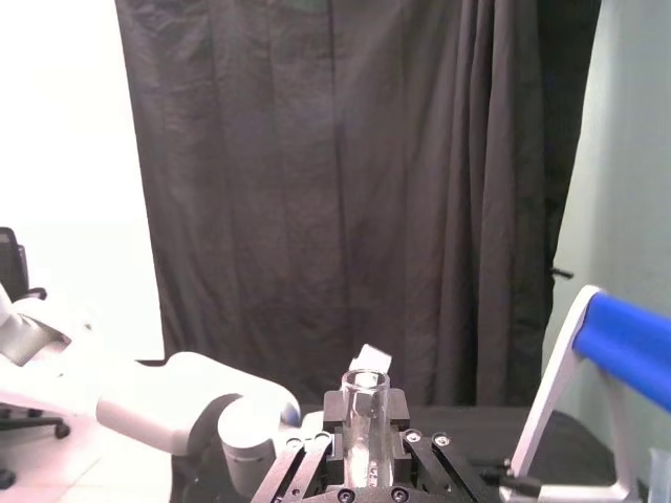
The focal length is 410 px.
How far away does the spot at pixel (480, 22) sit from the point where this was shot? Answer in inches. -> 35.3
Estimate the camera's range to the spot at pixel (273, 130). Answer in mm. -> 1227
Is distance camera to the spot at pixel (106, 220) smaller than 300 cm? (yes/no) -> Yes.
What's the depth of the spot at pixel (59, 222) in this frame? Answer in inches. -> 85.4
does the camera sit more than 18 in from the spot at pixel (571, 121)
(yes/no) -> Yes.
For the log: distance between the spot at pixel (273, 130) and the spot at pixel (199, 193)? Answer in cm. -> 31.7
